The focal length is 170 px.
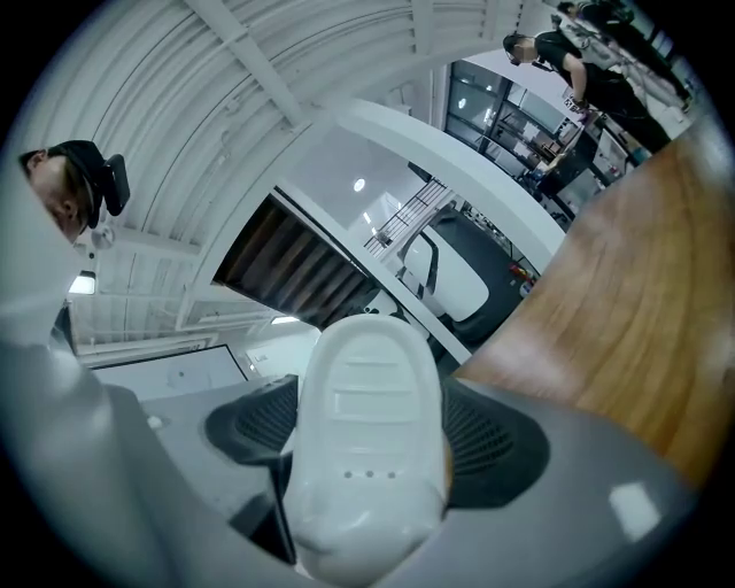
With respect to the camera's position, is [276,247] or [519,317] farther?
[276,247]

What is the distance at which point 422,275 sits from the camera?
1452 mm

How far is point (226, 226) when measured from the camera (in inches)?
52.84

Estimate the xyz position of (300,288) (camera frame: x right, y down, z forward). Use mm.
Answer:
(-1008, -68, 2465)

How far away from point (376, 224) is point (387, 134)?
6.401 meters

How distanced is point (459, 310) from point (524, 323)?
1.015 m

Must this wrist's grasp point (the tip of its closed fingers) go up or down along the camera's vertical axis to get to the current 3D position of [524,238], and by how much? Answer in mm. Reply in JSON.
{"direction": "up", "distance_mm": 395}

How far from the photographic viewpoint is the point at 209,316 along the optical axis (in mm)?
1866

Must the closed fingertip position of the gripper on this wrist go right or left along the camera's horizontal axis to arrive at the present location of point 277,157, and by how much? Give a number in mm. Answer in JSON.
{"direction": "left", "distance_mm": 816}

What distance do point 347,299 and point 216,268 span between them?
1982mm

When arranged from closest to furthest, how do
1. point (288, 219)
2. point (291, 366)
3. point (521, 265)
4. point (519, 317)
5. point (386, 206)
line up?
1. point (519, 317)
2. point (521, 265)
3. point (288, 219)
4. point (291, 366)
5. point (386, 206)

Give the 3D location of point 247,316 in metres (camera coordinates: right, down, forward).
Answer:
(-2.027, 0.386, 2.552)

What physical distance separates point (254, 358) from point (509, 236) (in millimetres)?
4063

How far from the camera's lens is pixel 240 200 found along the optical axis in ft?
4.180

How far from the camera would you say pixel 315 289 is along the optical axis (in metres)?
2.595

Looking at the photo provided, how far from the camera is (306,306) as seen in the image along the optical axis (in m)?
2.677

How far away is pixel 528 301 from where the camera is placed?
1.309 ft

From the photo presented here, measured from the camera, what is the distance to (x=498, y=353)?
1.173 ft

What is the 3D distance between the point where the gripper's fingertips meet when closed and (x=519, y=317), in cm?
50.9

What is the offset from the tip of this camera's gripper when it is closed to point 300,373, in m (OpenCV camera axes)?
(-1.488, 1.717, 3.362)

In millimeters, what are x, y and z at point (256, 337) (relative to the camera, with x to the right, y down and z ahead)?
(-2432, 952, 3337)

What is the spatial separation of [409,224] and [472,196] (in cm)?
602.7

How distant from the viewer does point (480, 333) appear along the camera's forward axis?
1208 mm

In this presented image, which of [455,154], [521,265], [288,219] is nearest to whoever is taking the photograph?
[455,154]

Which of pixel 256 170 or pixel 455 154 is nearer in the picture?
pixel 455 154

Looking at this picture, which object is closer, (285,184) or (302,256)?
(285,184)

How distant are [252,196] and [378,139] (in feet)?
4.112
